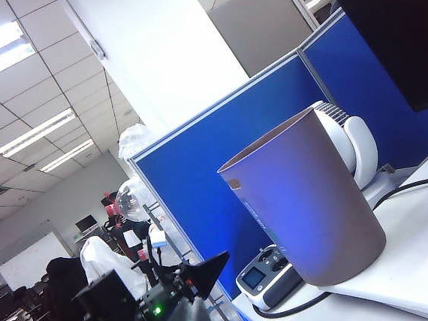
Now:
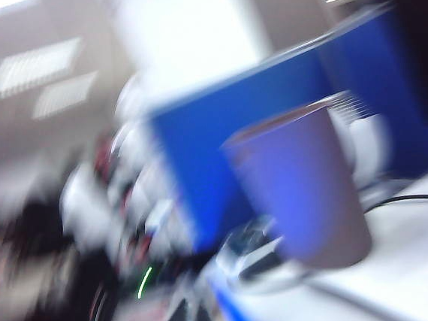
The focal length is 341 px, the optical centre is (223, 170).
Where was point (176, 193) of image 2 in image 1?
[181, 230]
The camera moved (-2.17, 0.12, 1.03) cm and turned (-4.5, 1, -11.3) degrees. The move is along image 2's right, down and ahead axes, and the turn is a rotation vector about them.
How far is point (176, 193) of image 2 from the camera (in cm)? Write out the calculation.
Match in image 1: (181, 230)
Lens distortion: small
Without the rotation = (181, 230) rotated by (4.5, -1, 11.3) degrees = (167, 193)
Shift in x = 167 - 176 = -9 px, too small to triangulate
Depth by eye ≈ 86.2 cm
